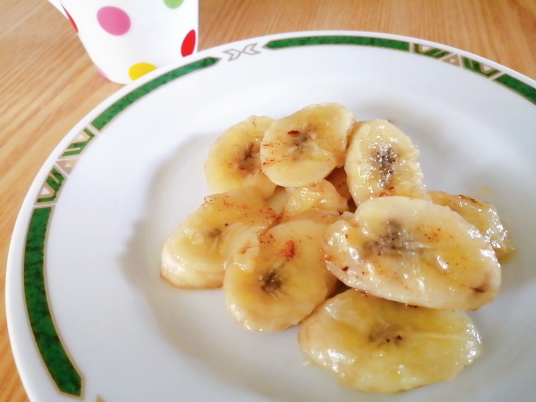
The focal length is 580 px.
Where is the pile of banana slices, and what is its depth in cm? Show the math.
Location: (342, 248)
Edges: (206, 173), (479, 337)
Apparent size = sqrt((479 - 206)**2 + (337 - 173)**2) = 318 px
Physical size ~ 9.4 cm
Distance from the camera = focal length * physical size / apparent size = 580 * 9.4 / 318 = 17.1 cm
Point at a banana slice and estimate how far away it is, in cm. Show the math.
Location: (388, 342)
Edges: (298, 335), (479, 350)
Apparent size = sqrt((479 - 298)**2 + (350 - 335)**2) = 182 px
Physical size ~ 5.0 cm
Distance from the camera = focal length * physical size / apparent size = 580 * 5.0 / 182 = 15.9 cm
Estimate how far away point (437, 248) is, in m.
0.162
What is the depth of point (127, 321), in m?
0.167
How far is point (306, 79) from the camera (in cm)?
24.1
